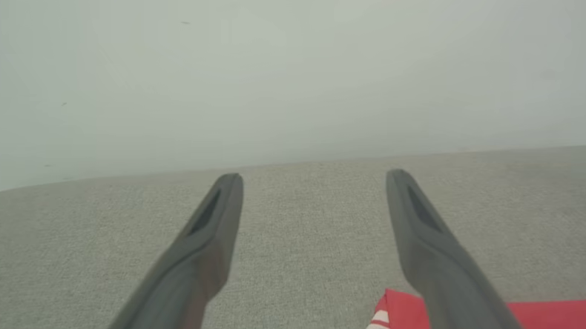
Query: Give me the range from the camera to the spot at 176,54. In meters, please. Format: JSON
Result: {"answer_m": 0.583}
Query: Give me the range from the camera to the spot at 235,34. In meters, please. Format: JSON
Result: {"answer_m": 0.570}
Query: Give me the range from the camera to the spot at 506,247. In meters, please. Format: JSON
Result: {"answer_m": 0.320}
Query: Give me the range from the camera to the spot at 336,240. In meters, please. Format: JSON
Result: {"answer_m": 0.347}
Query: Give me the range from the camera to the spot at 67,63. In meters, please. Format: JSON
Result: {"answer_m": 0.582}
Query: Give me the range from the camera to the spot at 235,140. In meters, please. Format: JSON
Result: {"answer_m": 0.664}
